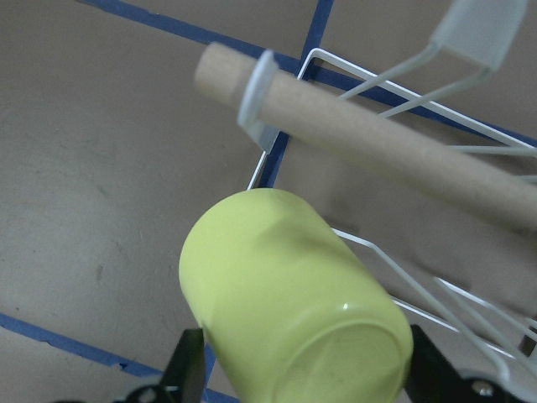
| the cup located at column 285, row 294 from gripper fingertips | 2 inches |
